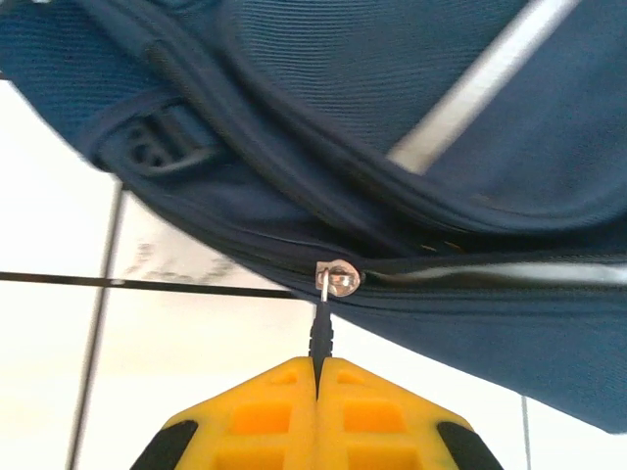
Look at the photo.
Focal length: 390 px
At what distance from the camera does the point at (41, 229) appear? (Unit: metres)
0.178 metres.
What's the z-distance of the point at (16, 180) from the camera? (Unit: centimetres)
18.3 centimetres.
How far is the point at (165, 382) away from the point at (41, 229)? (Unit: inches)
3.6 inches.
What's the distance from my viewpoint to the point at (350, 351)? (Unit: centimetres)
17.9 centimetres.
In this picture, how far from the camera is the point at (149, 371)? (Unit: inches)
6.6 inches.
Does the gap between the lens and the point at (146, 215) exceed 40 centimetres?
No.
